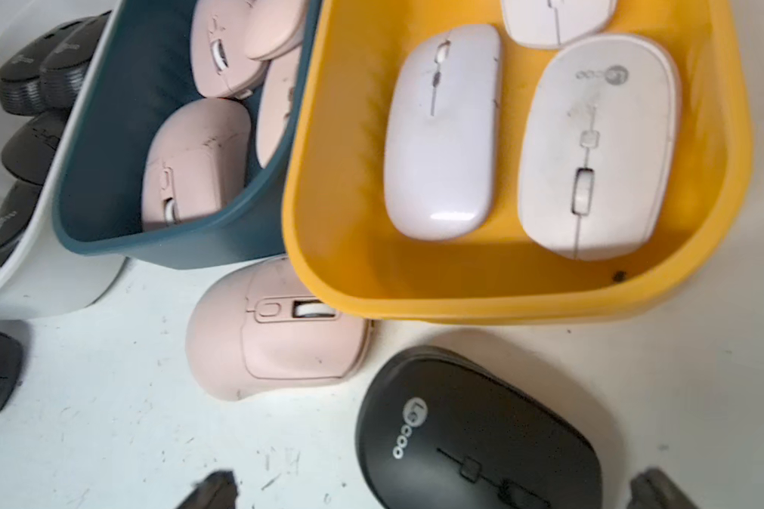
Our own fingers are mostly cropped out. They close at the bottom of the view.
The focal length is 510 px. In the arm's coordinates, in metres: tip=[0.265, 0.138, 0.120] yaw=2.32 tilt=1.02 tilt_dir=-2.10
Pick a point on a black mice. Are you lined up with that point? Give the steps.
Black mice: pixel (480, 470)
Going straight down, the gripper lands at: (552, 496)
Error right in the image ≈ -0.022 m
Error up in the image ≈ 0.007 m
Image right, in the arm's axes = (cos(yaw), sin(yaw)) = (cos(2.32), sin(2.32)) = (-0.681, 0.732)
Image up, in the arm's axes = (-sin(yaw), cos(yaw)) = (-0.732, -0.681)
Move = error right · image right + error up · image up = -0.022 · (-0.681, 0.732) + 0.007 · (-0.732, -0.681) = (0.010, -0.021) m
Goal = tip + move = (0.265, 0.138) + (0.010, -0.021) = (0.275, 0.117) m
Distance to move = √(0.010² + (-0.021)²) = 0.023 m
Lined up (within 0.02 m)? 0.023 ≥ 0.02, so no
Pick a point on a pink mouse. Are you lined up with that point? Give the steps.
Pink mouse: pixel (269, 338)
Going straight down, the gripper lands at: (552, 496)
Error right in the image ≈ -0.114 m
Error up in the image ≈ 0.055 m
Image right, in the arm's axes = (cos(yaw), sin(yaw)) = (cos(2.32), sin(2.32)) = (-0.681, 0.732)
Image up, in the arm's axes = (-sin(yaw), cos(yaw)) = (-0.732, -0.681)
Move = error right · image right + error up · image up = -0.114 · (-0.681, 0.732) + 0.055 · (-0.732, -0.681) = (0.037, -0.121) m
Goal = tip + move = (0.265, 0.138) + (0.037, -0.121) = (0.302, 0.017) m
Distance to move = √(0.037² + (-0.121)²) = 0.127 m
Lined up (within 0.02 m)? 0.127 ≥ 0.02, so no
